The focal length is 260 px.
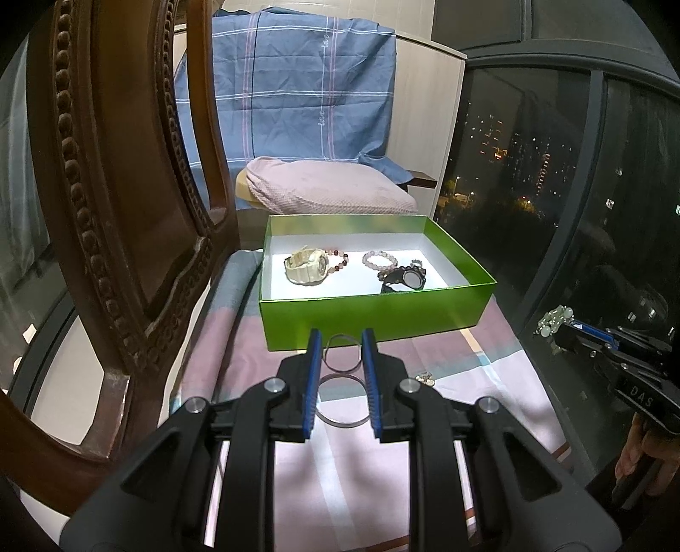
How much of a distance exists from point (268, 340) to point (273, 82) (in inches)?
39.59

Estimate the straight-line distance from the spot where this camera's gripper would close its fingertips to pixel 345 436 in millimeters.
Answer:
128

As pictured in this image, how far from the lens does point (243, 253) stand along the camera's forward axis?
14.90 inches

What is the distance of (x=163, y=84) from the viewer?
15.2 cm

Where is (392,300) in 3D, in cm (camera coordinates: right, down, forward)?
(5.2, 3.0, 25.5)

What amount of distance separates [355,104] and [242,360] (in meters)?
1.05

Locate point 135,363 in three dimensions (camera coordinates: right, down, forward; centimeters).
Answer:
(-13.2, 6.0, 12.2)

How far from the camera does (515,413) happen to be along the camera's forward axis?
204 millimetres

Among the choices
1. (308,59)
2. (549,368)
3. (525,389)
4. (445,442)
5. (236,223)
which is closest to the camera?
(445,442)

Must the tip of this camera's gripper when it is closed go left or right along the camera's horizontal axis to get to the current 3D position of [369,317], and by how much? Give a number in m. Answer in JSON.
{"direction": "right", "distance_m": 0.030}

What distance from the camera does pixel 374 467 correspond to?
6.67 inches

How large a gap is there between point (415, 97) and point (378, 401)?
125.8cm

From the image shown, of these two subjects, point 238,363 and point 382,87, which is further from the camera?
point 382,87

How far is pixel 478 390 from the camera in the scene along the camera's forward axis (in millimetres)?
235

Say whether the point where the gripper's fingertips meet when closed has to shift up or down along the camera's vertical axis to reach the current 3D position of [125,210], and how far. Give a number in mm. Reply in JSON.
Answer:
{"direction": "up", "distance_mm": 76}

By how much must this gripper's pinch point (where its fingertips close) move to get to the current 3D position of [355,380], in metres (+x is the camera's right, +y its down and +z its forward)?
(0.016, 0.077, 0.116)

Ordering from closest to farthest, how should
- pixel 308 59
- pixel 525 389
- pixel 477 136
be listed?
pixel 525 389 → pixel 308 59 → pixel 477 136

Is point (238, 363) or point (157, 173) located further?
point (238, 363)

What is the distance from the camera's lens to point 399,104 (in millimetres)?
975

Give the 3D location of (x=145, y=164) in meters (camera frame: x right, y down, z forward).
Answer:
(-0.155, -0.085, 0.153)

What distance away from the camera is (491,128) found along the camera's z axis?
873mm

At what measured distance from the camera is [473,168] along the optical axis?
103.7cm

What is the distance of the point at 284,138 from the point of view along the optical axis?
941 millimetres

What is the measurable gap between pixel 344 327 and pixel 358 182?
15.78 inches

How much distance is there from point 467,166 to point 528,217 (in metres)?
0.45

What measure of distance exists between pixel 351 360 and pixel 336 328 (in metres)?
0.04

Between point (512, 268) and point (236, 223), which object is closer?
point (236, 223)
